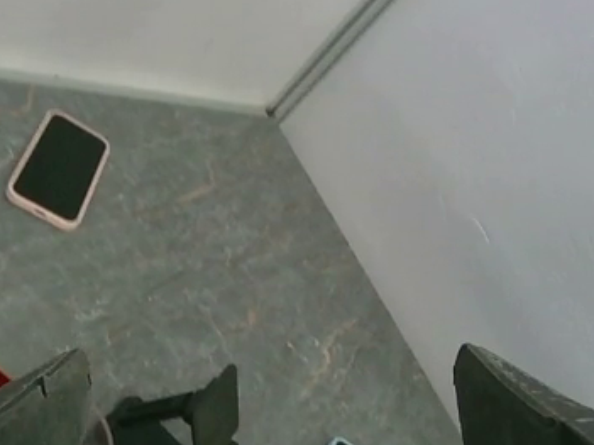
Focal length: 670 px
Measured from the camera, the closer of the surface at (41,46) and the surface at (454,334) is the surface at (41,46).
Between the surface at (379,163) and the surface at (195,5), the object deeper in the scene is the surface at (379,163).
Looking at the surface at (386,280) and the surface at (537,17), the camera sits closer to the surface at (537,17).
